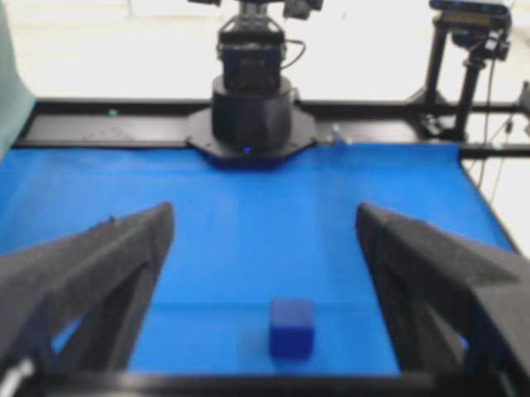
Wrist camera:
<question>how wide would u say the block at column 292, row 327 is
Give it in millimetres.</question>
<answer>38 mm</answer>
<question>How long is the block at column 292, row 327 in actual size in millimetres?</question>
<answer>54 mm</answer>
